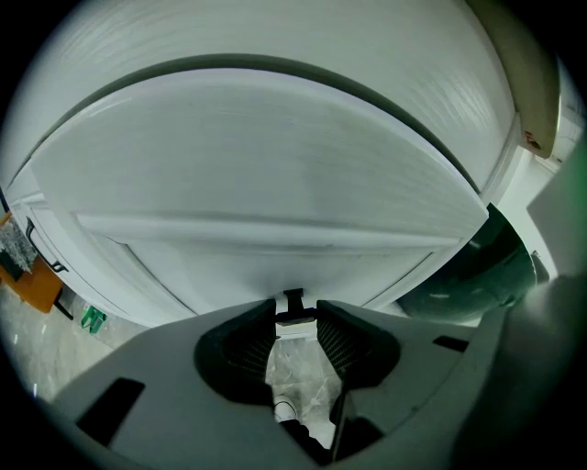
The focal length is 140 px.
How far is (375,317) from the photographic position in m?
0.061

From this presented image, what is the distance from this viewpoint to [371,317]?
6.2cm
